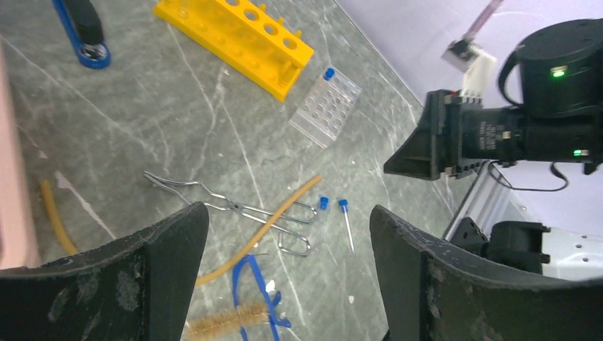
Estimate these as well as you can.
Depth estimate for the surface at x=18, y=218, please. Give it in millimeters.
193 millimeters

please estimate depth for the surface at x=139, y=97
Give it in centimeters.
40.3 centimeters

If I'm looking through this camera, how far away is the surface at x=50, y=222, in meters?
0.314 meters

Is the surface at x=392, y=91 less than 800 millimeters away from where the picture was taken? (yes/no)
Yes

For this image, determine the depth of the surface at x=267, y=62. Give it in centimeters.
49.8 centimeters

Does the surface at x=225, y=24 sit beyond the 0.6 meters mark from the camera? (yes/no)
No

